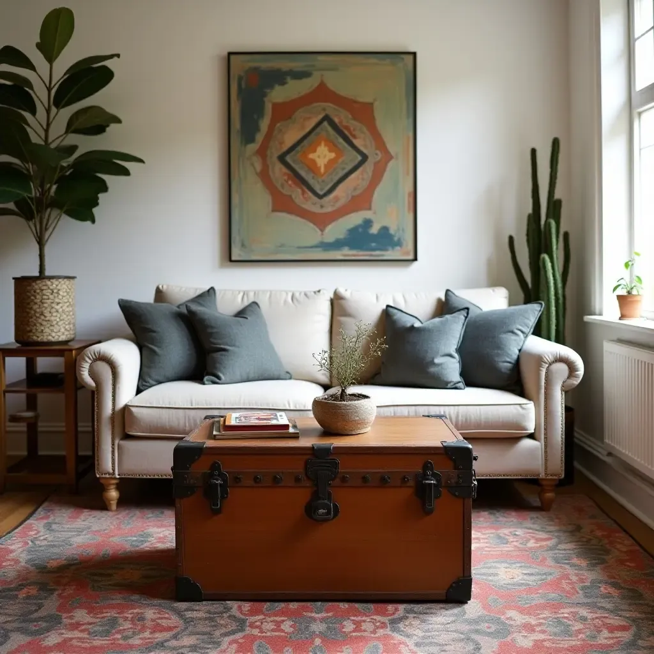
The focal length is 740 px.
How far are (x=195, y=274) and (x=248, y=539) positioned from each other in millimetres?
2199

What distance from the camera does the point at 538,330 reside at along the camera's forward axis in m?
3.95

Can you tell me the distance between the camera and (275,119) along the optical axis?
4.16m

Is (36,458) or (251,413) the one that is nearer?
(251,413)

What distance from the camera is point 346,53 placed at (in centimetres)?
414

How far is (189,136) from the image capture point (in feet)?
13.7

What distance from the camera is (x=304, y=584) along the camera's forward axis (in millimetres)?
2324

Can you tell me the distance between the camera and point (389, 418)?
9.09ft

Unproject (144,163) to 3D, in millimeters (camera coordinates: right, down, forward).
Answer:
(-984, -881, 3967)

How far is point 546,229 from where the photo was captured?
382 cm

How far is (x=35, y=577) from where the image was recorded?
2521 mm

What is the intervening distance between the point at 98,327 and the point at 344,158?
171 cm

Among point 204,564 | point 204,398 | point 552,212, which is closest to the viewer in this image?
point 204,564

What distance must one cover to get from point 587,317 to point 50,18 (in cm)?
306

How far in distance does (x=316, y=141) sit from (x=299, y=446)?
234 cm

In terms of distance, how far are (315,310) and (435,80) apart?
4.90 feet

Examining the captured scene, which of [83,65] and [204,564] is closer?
[204,564]

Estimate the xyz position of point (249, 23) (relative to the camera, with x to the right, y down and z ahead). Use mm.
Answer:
(-438, -1710, 4160)

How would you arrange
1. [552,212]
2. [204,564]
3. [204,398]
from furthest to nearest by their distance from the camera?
[552,212] > [204,398] > [204,564]

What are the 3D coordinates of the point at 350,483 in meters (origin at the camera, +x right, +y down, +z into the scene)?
(0.07, 0.49, 2.30)

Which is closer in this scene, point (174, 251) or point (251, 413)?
point (251, 413)

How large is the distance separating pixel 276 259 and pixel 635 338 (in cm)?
195

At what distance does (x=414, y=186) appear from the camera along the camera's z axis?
418 cm
